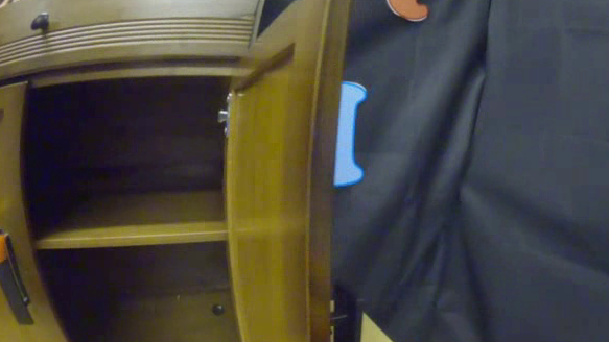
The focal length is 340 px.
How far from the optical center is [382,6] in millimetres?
824

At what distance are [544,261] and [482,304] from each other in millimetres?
282

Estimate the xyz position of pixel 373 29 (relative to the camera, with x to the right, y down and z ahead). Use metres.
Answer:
(0.161, -0.442, 0.828)

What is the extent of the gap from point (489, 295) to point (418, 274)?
244mm

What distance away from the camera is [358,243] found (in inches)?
34.80

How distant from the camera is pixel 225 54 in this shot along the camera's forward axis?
0.35 meters

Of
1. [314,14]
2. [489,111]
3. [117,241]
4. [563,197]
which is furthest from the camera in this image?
[489,111]

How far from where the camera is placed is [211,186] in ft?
2.17

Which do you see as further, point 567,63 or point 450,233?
point 450,233

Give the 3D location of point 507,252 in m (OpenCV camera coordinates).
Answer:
(0.519, 0.234, 0.723)

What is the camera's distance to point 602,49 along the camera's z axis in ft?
1.68

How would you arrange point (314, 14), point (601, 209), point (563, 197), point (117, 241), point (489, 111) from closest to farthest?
point (314, 14)
point (117, 241)
point (601, 209)
point (563, 197)
point (489, 111)

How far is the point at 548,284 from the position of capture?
0.59 metres

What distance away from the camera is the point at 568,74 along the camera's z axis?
604 mm

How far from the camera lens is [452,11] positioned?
0.87 metres

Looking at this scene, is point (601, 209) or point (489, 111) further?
point (489, 111)

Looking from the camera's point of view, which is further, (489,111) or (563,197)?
(489,111)

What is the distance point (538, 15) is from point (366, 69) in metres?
0.54

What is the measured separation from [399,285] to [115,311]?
0.81 m

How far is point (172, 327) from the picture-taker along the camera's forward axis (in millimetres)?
565

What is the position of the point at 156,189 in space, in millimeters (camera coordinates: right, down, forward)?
(-295, 30, 616)

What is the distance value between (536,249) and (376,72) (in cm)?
66.6

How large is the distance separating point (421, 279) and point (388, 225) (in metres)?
0.26
